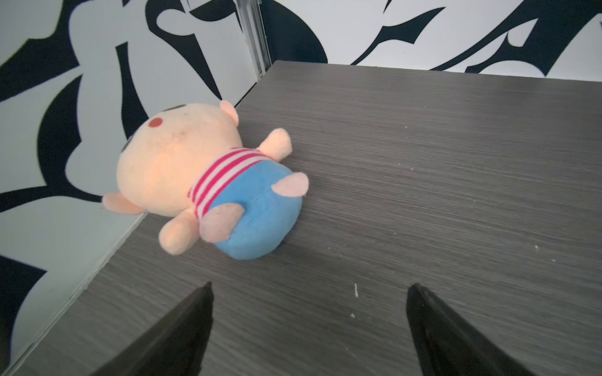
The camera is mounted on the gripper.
the pink plush pig located at <195, 169> side relative to gripper (left/right):
Left
forward TCP travel left to the pink plush pig located at <195, 169>:
3.7 inches
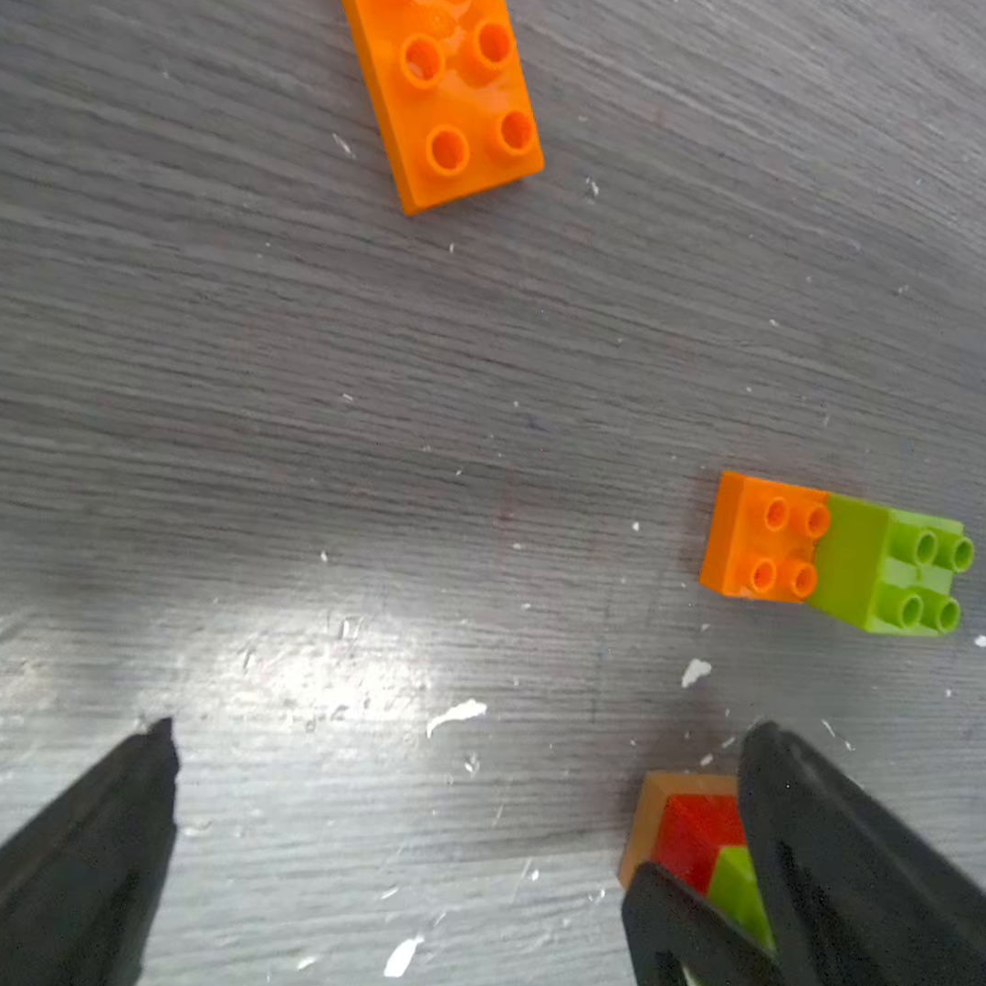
forward TCP travel left to the long orange brick located at <433, 50>:
2.9 inches
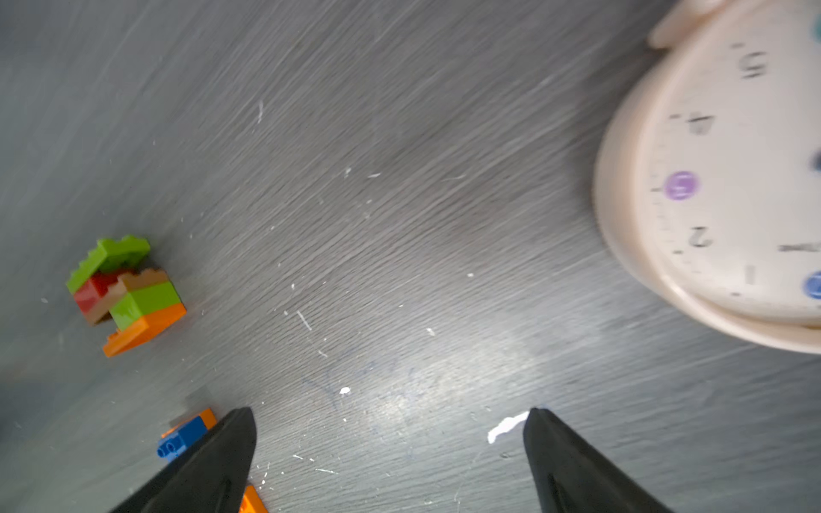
forward TCP travel left to the cream toy clock located at <719, 178>:
1.7 inches
